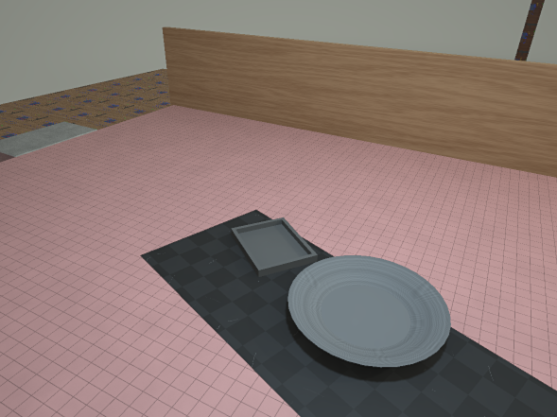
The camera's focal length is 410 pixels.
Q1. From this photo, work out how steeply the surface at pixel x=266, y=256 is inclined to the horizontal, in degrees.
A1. ~0°

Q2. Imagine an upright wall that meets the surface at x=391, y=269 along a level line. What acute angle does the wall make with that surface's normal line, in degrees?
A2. ~29°

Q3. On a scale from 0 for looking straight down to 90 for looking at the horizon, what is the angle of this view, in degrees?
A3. ~61°

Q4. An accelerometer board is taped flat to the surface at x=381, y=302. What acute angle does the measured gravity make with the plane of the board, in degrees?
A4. ~90°

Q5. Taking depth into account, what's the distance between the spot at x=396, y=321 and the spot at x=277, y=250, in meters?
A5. ~0.20m

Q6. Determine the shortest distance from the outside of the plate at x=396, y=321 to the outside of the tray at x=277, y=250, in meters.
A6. ~0.03m

